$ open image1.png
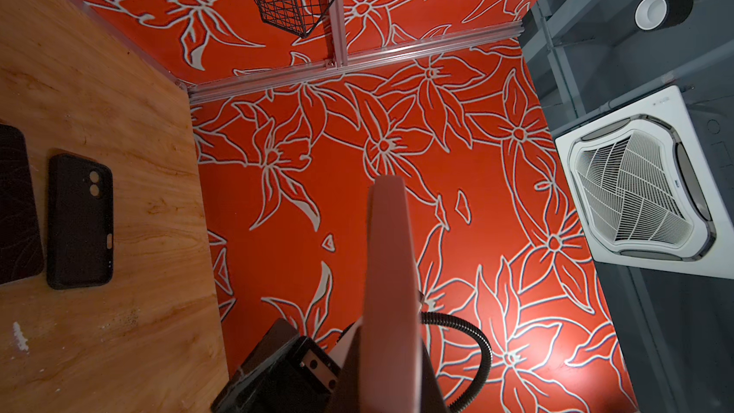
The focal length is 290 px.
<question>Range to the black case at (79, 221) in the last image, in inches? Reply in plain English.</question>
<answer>Looking through the camera, the black case at (79, 221) in the last image is about 14.0 inches away.</answer>
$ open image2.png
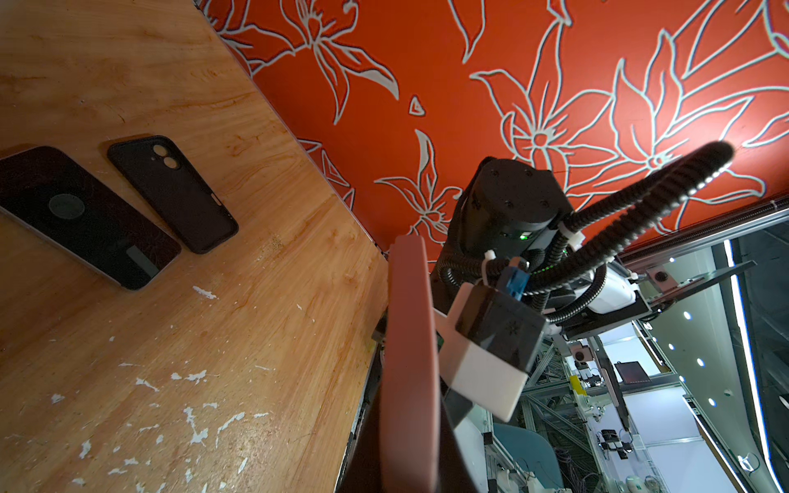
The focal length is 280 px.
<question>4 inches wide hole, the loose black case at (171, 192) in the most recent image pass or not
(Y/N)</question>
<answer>Y</answer>
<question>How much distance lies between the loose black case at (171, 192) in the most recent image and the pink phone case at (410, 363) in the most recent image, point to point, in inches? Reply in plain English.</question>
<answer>The loose black case at (171, 192) in the most recent image and the pink phone case at (410, 363) in the most recent image sit about 16.6 inches from each other.</answer>
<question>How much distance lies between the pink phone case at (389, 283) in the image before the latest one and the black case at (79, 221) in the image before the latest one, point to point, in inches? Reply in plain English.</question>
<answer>The vector from the pink phone case at (389, 283) in the image before the latest one to the black case at (79, 221) in the image before the latest one has a length of 18.5 inches.</answer>
